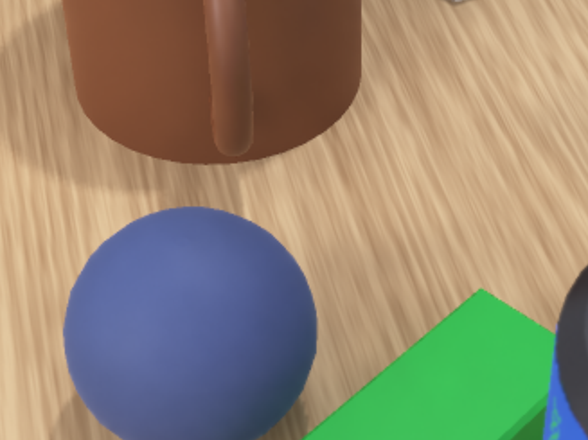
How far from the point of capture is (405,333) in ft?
1.314

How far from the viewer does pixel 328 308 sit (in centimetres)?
40.8

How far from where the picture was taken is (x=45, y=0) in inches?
20.00

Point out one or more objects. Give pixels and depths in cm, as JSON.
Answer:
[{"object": "ball", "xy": [189, 333], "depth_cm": 33.6}]

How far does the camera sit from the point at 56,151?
0.455m

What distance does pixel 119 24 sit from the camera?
0.423 meters

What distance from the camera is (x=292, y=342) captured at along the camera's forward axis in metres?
0.348

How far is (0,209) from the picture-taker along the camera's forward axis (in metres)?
0.439

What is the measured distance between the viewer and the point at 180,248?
34.4cm
